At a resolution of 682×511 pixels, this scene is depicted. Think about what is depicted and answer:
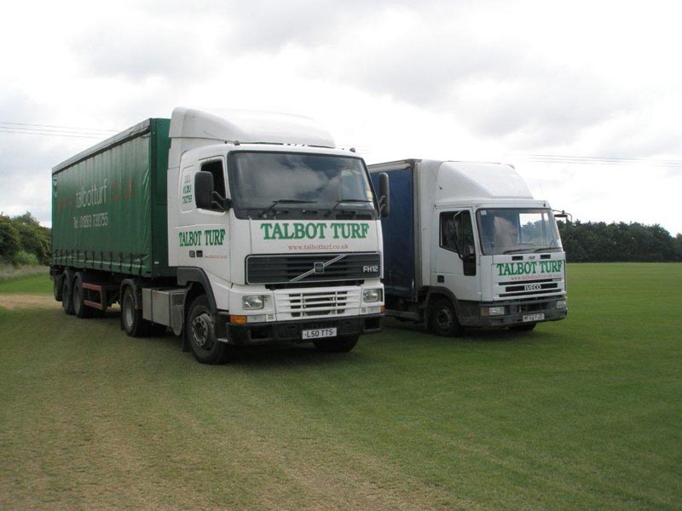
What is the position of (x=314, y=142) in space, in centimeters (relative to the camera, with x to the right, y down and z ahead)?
(-43, -179, 1111)

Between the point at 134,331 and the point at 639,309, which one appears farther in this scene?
the point at 639,309

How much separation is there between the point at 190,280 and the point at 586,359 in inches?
249

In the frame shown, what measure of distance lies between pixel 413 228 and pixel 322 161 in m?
4.24

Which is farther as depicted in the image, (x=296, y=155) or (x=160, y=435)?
(x=296, y=155)

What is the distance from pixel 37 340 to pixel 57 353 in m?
2.13

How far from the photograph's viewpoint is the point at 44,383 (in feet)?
30.8

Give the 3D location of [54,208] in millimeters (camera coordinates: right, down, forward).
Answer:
(-8319, -1376, 20406)

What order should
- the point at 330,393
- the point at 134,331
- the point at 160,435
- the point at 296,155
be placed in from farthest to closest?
the point at 134,331 > the point at 296,155 > the point at 330,393 > the point at 160,435

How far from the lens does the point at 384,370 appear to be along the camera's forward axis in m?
10.2

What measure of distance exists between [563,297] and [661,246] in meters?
66.8

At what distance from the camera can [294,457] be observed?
6.06 metres

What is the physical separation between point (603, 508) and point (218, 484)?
280 centimetres

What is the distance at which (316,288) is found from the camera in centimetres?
1024

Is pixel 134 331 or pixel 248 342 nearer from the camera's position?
pixel 248 342

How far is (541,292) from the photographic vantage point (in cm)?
1345

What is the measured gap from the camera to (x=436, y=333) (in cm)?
1416

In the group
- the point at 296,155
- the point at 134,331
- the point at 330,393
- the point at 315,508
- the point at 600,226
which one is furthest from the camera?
the point at 600,226

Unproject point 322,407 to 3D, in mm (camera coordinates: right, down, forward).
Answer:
(-207, 1718, 7922)

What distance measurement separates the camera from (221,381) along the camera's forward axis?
9.52 metres

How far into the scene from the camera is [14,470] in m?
5.79

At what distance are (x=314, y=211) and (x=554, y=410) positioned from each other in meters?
4.42

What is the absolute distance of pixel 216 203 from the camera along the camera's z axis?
9914 millimetres
